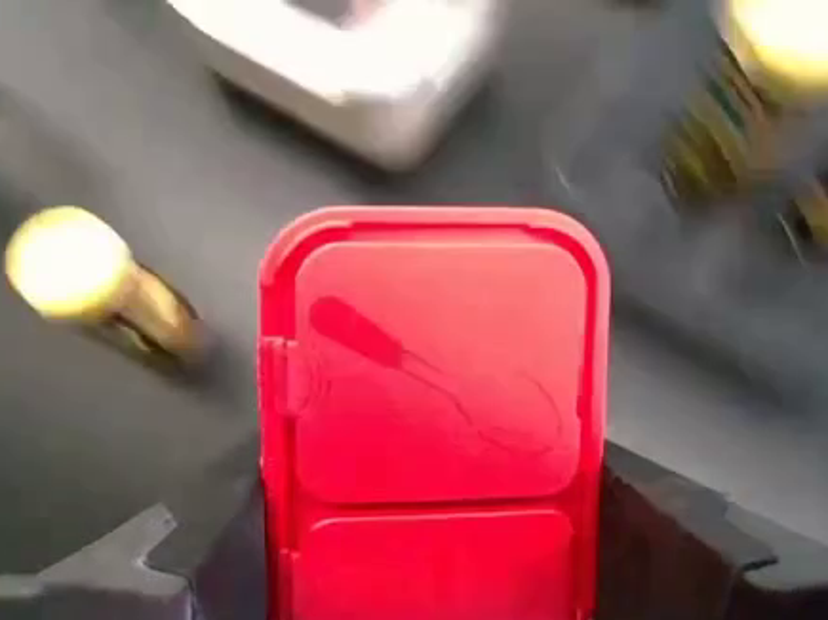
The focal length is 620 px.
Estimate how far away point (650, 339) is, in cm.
34.4
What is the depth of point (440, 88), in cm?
36.2
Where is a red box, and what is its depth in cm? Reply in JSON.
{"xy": [434, 438], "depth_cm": 8.6}
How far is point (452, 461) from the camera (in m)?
0.086
